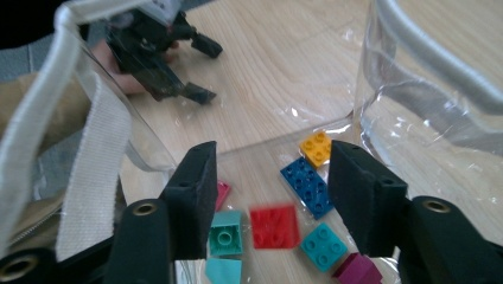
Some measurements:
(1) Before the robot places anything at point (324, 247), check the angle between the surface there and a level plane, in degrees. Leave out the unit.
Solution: 4
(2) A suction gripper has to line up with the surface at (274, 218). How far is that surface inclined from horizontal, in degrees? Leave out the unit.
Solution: 15
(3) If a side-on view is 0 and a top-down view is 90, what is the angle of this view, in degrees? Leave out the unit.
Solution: 64
